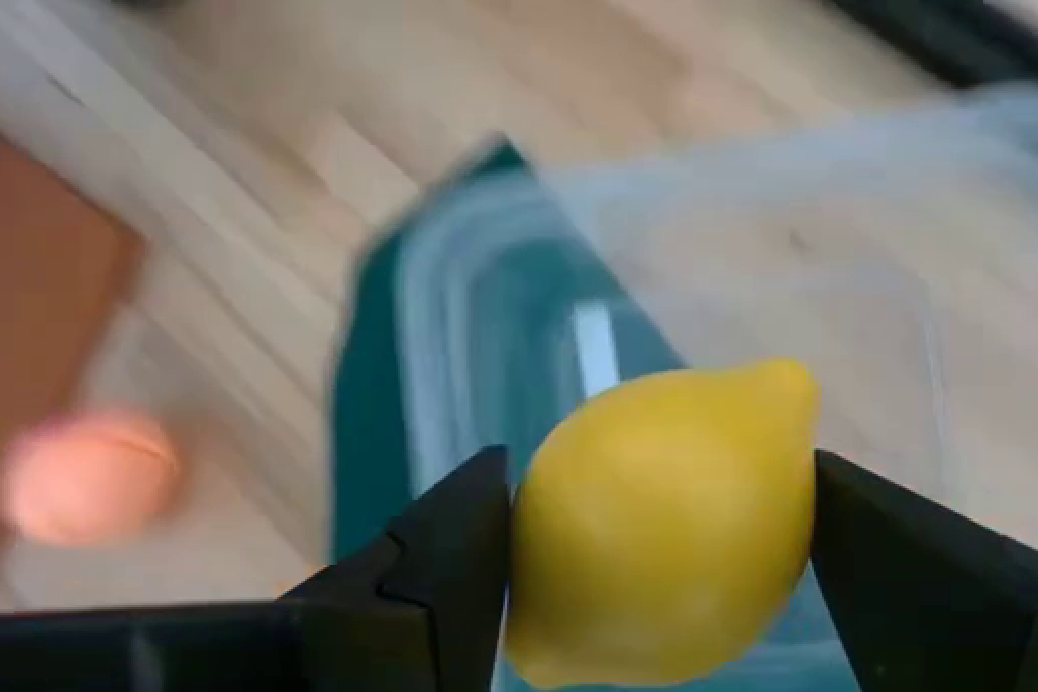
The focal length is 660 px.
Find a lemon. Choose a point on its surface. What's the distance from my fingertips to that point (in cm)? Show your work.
Where the fingertips would meet: at (655, 481), depth ≈ 10.9 cm
Lemon: at (661, 535), depth ≈ 8.3 cm
Ahead = object depth − fingertip depth = 8.3 − 10.9 = -2.6 cm
Right of the fingertips ≈ -0.2 cm
Down from the fingertips ≈ 0.3 cm
Straight-line distance = √(ahead² + right² + down²) = √((-2.6)² + (-0.2)² + 0.3²) = 2.6 cm
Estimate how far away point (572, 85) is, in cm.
23.7
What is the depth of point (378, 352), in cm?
23.3
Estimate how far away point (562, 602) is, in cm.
8.7
